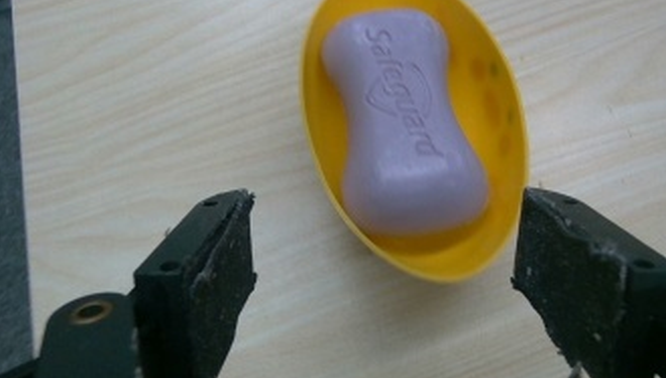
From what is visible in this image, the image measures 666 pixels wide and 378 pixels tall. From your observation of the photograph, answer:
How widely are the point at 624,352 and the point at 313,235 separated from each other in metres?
0.136

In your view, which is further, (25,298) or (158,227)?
(25,298)

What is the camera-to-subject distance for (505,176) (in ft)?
0.505

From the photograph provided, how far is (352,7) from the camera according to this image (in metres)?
0.178

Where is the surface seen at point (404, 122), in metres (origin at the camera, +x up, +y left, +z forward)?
(0.023, -0.025, 0.150)

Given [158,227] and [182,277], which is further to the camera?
[158,227]

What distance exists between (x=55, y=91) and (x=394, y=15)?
6.96 inches

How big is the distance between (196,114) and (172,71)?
30 millimetres

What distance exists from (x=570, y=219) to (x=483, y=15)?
0.610ft

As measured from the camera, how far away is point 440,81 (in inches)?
6.37

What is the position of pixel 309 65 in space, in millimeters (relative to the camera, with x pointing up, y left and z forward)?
(47, 9, 166)

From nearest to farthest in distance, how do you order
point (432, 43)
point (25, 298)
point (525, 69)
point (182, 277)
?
1. point (182, 277)
2. point (432, 43)
3. point (525, 69)
4. point (25, 298)

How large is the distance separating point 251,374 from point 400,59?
0.134m

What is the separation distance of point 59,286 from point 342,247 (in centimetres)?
12.1

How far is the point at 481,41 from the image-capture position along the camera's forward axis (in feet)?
0.542

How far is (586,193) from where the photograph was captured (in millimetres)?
193

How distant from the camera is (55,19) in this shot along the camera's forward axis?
244 mm

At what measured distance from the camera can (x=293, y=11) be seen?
239mm

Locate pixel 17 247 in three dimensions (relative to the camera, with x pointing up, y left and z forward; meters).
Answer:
(-0.118, 0.635, 0.898)

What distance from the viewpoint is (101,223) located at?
20.0 centimetres

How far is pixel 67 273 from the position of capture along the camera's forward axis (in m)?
0.191

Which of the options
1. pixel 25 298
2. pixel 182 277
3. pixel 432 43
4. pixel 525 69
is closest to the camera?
pixel 182 277
